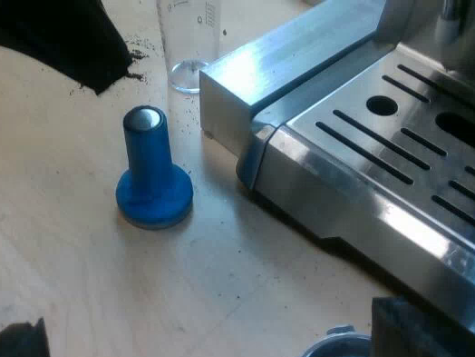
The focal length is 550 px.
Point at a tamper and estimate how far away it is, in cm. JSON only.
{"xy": [152, 177], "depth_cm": 33.9}
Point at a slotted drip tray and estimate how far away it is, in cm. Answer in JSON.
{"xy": [408, 135], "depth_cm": 32.6}
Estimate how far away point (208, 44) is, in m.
0.415
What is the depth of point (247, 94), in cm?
35.9
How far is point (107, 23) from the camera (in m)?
0.218
